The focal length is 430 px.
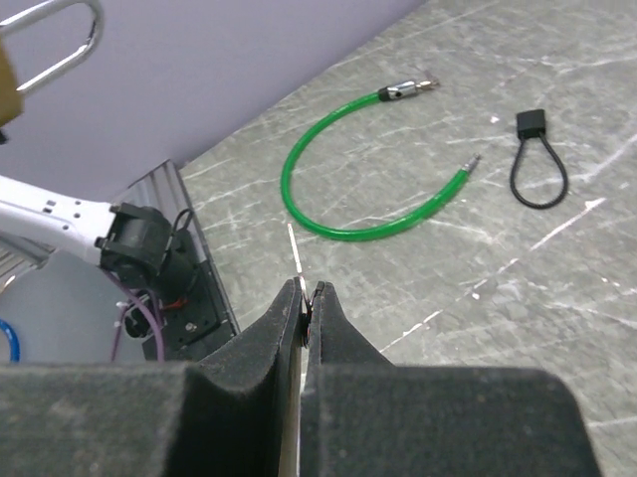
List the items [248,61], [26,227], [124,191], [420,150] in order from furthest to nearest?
[124,191] > [248,61] > [420,150] > [26,227]

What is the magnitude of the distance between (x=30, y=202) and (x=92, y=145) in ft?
0.95

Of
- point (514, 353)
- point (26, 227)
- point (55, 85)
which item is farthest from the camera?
point (55, 85)

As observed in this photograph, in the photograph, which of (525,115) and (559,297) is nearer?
(559,297)

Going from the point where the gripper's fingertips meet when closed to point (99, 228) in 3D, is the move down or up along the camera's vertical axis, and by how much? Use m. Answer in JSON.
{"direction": "up", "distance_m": 0.030}

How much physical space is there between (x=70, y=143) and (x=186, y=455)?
0.81 metres

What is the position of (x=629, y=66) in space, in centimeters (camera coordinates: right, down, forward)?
(39.6, -22.0, 53.5)

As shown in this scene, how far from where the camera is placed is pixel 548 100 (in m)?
0.56

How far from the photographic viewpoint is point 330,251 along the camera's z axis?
0.56 metres

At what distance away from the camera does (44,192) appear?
1.614 ft

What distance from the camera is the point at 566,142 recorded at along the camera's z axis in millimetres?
512

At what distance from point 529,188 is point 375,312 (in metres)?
0.23

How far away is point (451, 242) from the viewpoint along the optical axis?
501mm

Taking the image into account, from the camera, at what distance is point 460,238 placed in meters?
0.50

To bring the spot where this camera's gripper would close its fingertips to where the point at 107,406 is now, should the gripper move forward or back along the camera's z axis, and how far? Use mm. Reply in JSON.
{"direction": "back", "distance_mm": 118}

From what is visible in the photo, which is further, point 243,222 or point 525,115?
point 243,222

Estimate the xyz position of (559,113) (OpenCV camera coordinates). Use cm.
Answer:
(30.6, -15.8, 53.7)

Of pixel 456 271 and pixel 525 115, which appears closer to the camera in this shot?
pixel 456 271

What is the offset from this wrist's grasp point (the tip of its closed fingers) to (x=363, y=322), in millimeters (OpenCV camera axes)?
(54, 78, 342)

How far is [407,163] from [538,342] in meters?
0.29

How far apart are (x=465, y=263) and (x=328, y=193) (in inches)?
8.79

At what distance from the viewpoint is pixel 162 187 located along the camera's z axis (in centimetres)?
77.9

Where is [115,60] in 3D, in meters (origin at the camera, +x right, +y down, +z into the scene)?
(-0.312, -0.275, 0.666)

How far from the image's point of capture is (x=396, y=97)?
2.181 feet

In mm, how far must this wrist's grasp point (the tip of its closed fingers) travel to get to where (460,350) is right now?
333

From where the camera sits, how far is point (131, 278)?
1.730ft

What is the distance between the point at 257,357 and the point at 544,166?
1.708 ft
